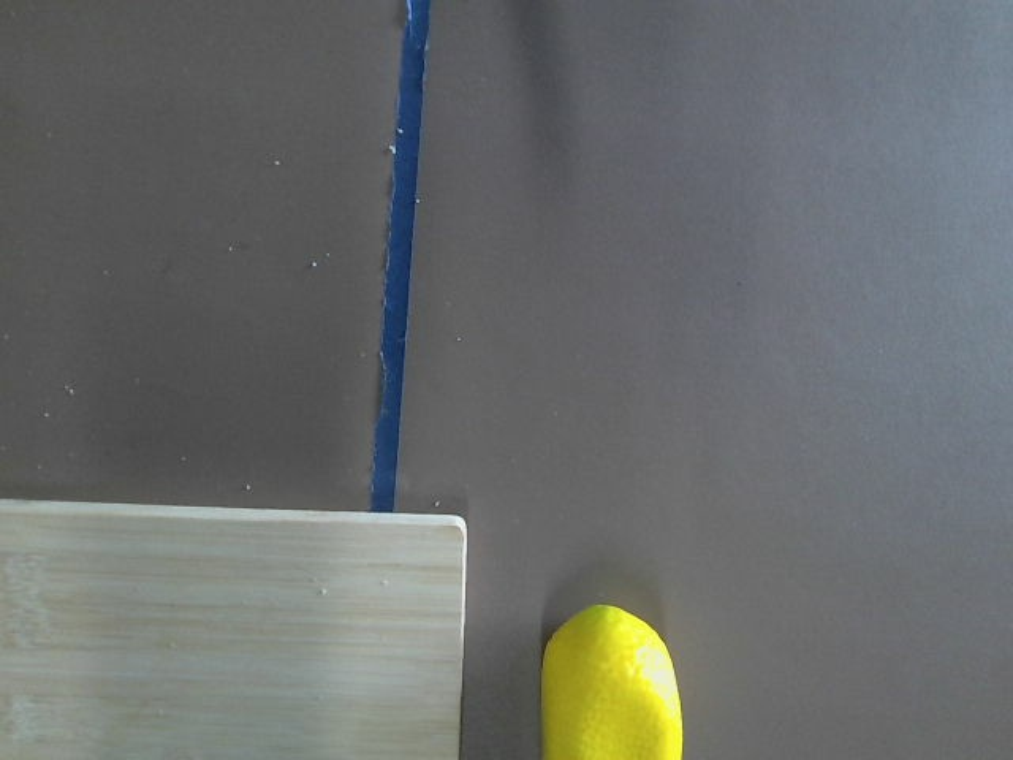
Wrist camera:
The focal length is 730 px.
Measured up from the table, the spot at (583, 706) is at 4.2 centimetres.
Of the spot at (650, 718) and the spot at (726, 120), the spot at (726, 120) is lower.
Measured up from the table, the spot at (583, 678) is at 3.9 centimetres.
